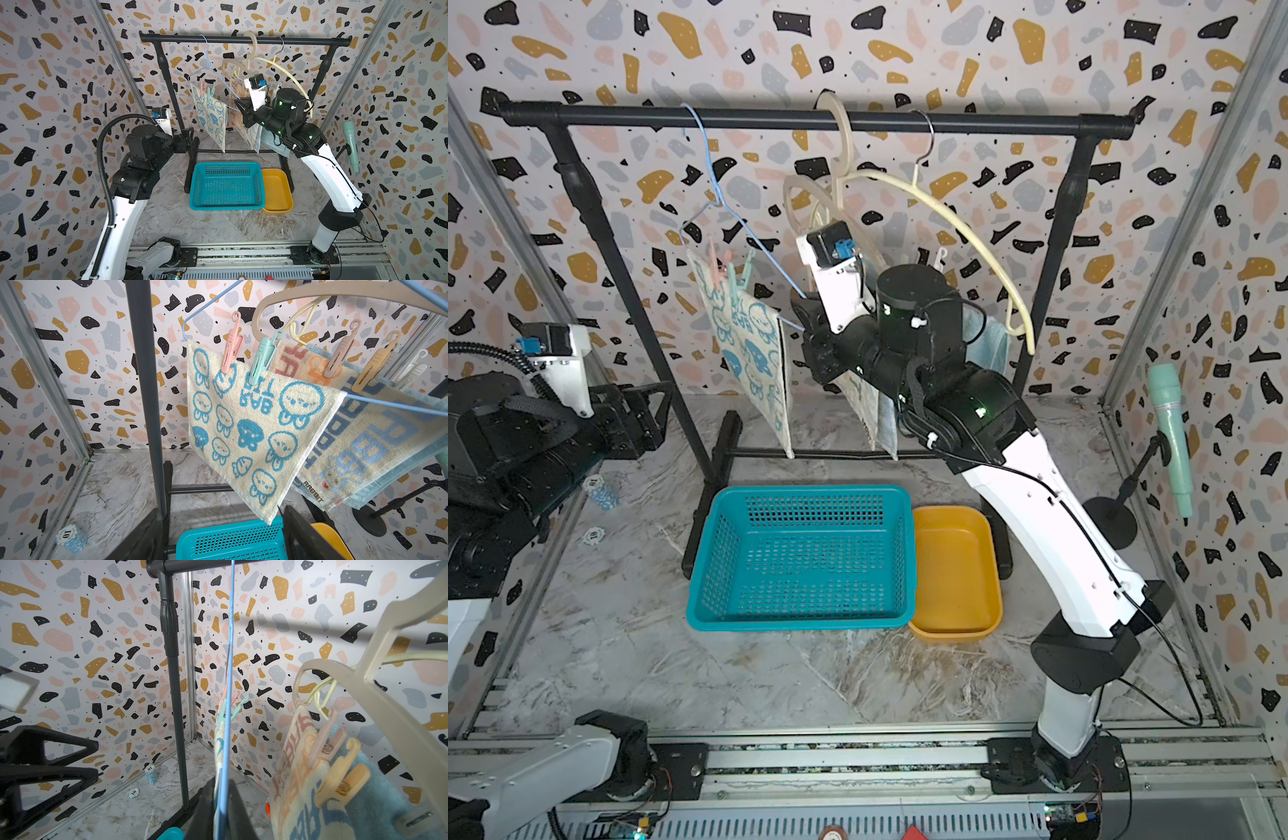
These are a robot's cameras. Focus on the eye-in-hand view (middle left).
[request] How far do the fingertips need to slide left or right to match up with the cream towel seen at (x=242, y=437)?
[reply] 3.8 centimeters right
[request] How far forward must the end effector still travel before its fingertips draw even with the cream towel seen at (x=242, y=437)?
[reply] Roughly 18.6 centimeters
